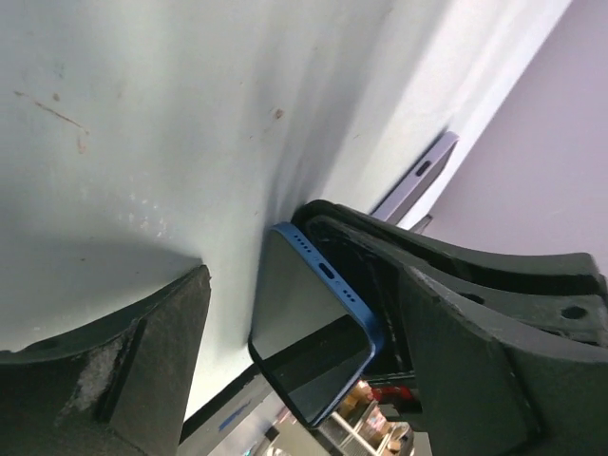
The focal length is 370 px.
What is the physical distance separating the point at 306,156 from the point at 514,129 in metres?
0.578

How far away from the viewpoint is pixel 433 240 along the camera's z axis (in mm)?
183

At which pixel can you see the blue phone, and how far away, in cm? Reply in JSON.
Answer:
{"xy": [310, 333], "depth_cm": 18.9}

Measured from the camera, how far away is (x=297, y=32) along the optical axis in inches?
4.18

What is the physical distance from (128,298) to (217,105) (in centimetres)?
7.0

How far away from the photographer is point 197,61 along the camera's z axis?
0.086 meters

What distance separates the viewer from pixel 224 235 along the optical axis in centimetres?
14.6

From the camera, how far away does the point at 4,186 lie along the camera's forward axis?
2.75 inches

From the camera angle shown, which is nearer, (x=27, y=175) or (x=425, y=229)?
(x=27, y=175)

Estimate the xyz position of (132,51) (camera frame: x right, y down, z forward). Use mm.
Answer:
(-35, -35, 73)

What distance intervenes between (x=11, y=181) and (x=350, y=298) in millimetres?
120

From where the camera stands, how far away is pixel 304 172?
167 millimetres

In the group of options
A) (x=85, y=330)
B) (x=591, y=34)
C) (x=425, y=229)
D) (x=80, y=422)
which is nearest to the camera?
(x=80, y=422)

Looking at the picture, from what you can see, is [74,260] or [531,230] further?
[531,230]

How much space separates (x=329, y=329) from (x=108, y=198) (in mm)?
115

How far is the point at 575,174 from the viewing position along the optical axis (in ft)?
1.902

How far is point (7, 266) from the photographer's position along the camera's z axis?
8.0 centimetres

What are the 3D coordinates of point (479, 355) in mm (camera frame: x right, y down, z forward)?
(36, 26, 78)
